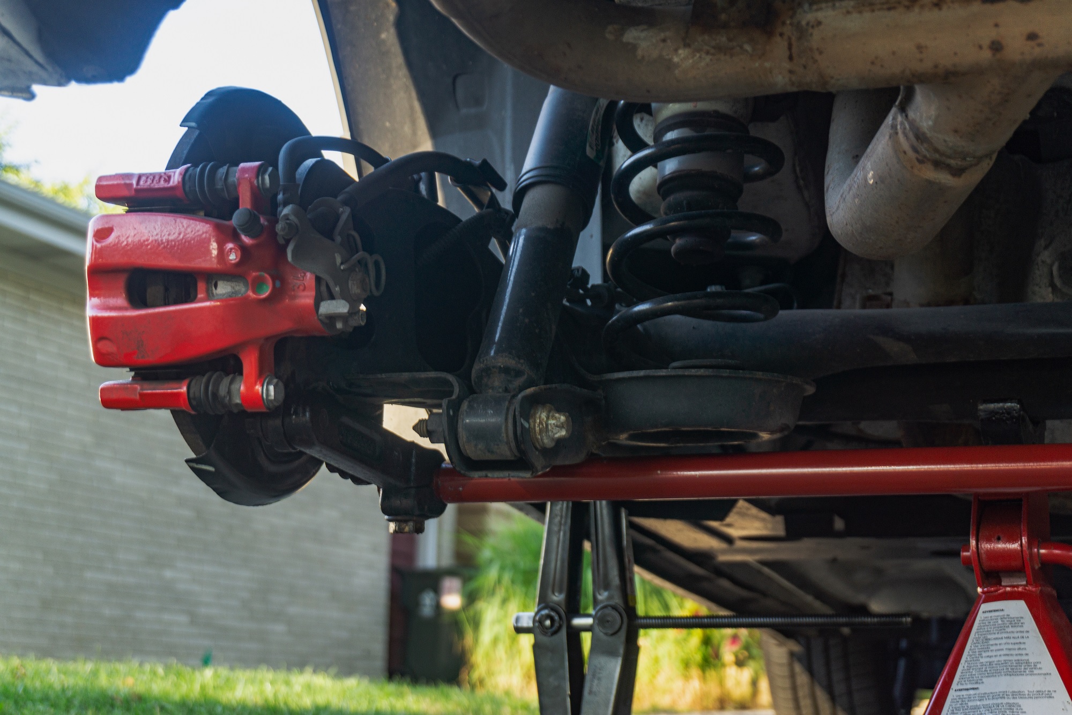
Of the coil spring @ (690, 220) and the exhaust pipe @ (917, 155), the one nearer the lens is the exhaust pipe.
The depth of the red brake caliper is 106.8 cm.
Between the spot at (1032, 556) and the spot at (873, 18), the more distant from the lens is the spot at (1032, 556).
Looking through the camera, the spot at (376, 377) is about 116.3 cm away.
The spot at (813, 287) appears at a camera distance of 158.3 cm.
